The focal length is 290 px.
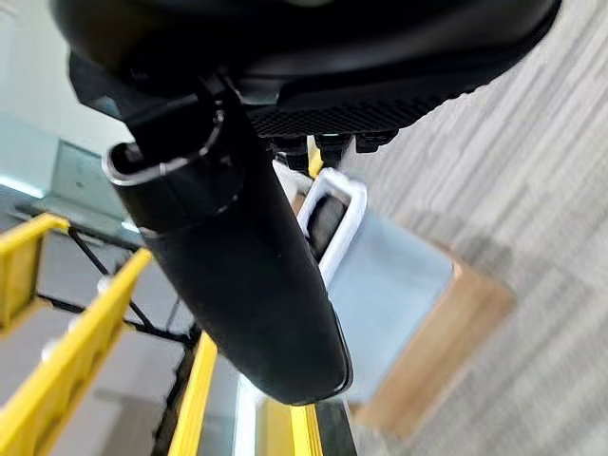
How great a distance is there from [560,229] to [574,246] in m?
0.053

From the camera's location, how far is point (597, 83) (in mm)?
644

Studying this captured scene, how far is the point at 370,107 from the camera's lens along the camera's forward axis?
0.206 feet

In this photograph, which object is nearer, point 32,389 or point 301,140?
point 301,140

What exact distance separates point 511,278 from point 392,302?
286mm

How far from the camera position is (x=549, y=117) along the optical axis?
731 millimetres

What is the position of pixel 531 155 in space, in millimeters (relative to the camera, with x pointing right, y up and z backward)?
(598, 209, -739)

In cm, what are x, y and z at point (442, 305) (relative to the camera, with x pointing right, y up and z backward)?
(32.9, -16.0, -66.3)

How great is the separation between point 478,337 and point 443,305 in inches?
4.78

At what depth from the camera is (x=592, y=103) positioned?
0.640 metres

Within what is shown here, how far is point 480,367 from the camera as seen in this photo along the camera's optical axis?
0.646 meters

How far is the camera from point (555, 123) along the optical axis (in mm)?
709

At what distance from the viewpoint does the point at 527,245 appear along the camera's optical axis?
25.89 inches

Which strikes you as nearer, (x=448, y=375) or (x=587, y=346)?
(x=587, y=346)

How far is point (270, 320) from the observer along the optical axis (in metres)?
0.083

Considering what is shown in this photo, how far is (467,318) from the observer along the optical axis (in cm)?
68.1

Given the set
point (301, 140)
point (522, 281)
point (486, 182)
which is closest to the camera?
point (301, 140)

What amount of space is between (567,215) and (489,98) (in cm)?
56.2

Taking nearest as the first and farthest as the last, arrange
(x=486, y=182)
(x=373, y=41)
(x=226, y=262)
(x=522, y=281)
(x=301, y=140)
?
(x=373, y=41) < (x=226, y=262) < (x=301, y=140) < (x=522, y=281) < (x=486, y=182)

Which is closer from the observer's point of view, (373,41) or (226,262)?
(373,41)

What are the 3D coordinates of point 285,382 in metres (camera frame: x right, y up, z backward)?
(-0.005, -0.048, -0.095)

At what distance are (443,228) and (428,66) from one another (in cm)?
98.9

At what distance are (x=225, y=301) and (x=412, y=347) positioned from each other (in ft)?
2.385
